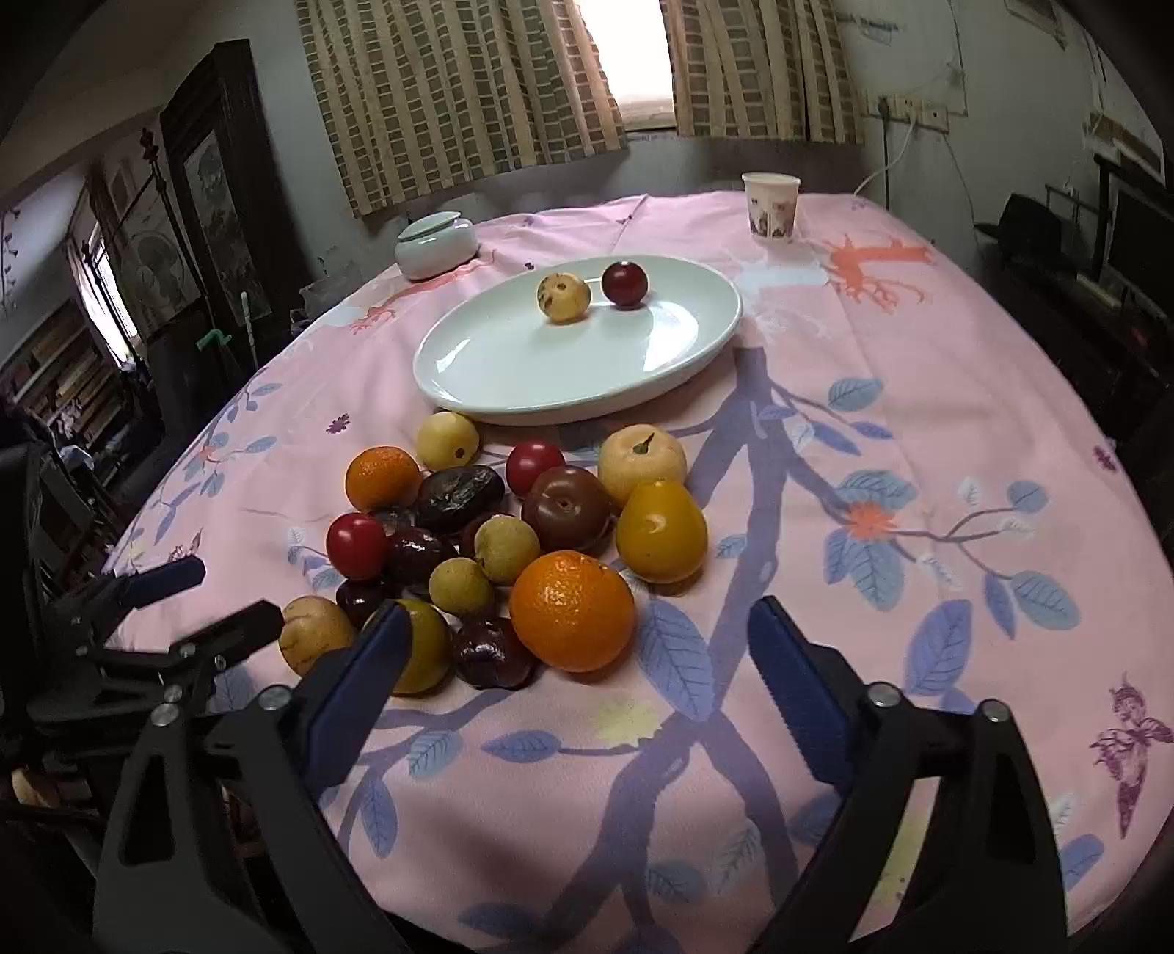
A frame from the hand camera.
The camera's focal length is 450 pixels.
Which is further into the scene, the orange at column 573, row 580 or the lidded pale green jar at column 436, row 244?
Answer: The lidded pale green jar is further away.
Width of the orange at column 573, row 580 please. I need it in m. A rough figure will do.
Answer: Probably around 0.05 m.
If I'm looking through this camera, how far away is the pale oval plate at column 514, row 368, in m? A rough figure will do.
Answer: The depth is 0.34 m.
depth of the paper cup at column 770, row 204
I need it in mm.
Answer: Roughly 424 mm from the viewpoint.
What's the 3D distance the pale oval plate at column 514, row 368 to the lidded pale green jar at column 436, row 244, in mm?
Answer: Close to 414 mm.
